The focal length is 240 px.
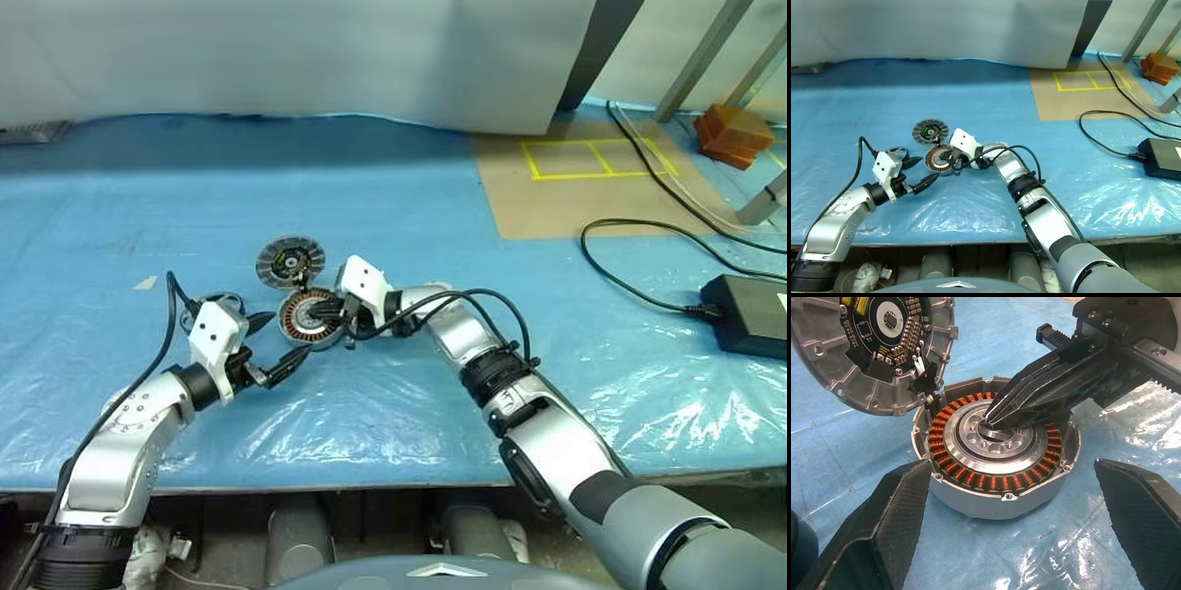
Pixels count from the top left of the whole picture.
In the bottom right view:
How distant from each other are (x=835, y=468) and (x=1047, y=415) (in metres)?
0.132

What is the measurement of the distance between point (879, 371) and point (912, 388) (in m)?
0.020

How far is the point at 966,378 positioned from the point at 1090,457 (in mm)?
125

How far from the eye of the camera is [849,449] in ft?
0.518

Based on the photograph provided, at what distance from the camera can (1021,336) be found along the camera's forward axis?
0.880ft

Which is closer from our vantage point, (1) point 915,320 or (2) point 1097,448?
(1) point 915,320

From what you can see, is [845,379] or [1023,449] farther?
[1023,449]

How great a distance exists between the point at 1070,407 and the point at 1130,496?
0.221 ft

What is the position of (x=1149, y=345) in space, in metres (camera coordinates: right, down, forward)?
(0.079, -0.048, 0.114)

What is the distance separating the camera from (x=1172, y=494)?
6.7 centimetres

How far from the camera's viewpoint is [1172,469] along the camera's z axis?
152mm

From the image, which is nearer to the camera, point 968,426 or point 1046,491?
point 1046,491

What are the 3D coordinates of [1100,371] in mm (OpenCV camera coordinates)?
(60, -38, 123)

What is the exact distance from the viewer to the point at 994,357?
9.45 inches

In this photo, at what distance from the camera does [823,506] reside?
13.1 cm

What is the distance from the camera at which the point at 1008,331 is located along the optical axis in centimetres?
27.6

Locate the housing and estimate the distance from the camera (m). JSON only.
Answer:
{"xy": [998, 474], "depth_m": 0.119}

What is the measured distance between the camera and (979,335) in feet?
0.877
